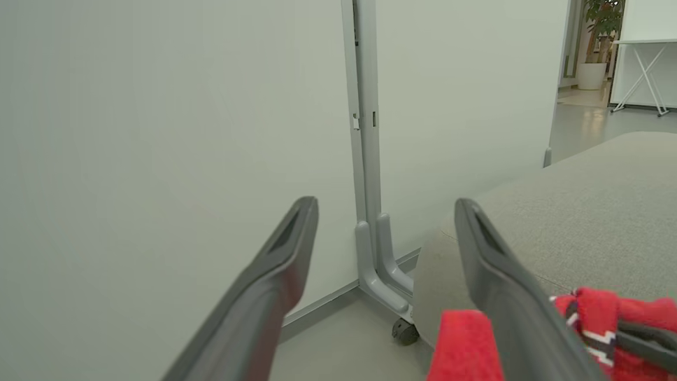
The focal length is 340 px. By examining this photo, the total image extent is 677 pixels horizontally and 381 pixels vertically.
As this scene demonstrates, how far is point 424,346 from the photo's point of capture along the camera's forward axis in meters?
0.73

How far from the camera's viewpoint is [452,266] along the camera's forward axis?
0.53m

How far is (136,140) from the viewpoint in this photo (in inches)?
20.90

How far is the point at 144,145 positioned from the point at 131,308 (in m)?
0.27

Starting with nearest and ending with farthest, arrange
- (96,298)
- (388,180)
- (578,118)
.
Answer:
(96,298), (388,180), (578,118)

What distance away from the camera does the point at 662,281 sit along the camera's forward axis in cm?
35.6

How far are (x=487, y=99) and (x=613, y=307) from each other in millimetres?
981

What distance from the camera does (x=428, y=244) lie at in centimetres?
59.7

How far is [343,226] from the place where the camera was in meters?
0.80

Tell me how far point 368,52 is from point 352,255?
465 millimetres

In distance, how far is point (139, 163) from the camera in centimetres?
54.0

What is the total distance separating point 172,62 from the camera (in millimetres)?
531

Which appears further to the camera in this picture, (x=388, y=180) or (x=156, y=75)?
(x=388, y=180)

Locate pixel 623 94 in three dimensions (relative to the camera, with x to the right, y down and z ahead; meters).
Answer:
(2.870, -0.970, 3.128)

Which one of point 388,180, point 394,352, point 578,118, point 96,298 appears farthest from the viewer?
point 578,118

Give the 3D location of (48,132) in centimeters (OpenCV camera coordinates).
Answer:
(-37.4, -7.5, 47.1)

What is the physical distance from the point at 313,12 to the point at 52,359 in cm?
69.9

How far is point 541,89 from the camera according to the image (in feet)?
3.85

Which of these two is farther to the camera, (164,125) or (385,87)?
(385,87)

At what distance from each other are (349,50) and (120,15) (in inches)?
15.24

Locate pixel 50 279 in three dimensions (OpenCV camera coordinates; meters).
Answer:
(-0.403, 0.125, 0.509)

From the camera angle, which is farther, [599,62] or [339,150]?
[599,62]

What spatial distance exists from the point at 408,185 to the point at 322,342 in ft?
1.42
